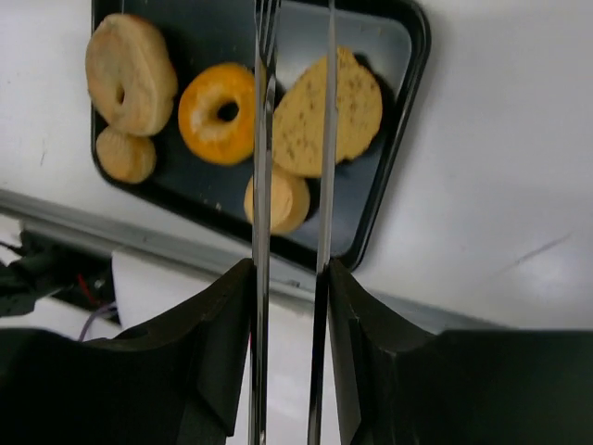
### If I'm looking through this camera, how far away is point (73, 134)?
Somewhere near 46.4 centimetres.

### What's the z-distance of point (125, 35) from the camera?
About 32.6 centimetres from the camera.

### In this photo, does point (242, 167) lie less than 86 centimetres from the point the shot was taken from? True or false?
true

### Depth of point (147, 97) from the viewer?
Estimated at 33.9 centimetres.

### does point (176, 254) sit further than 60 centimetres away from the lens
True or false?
false

